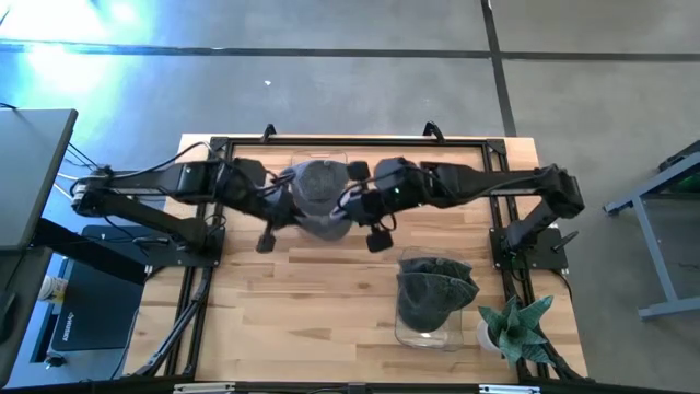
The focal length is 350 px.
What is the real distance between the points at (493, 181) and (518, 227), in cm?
33.3
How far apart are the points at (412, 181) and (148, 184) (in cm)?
48.1
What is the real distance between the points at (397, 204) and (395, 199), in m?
0.010
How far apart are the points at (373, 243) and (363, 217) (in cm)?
7.8
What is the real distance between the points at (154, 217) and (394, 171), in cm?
59.1
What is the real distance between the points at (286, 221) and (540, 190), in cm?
48.4
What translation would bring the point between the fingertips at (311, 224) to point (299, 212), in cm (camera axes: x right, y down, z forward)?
-2.3, -2.7, -2.2
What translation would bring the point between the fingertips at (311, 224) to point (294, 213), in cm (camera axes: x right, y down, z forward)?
-3.2, -2.5, -2.6
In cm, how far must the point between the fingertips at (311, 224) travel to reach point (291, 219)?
5.5
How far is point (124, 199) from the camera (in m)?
0.759
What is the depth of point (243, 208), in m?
0.680
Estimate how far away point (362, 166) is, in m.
0.710
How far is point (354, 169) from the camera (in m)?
0.691
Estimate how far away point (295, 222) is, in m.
0.733
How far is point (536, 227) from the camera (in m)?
0.807
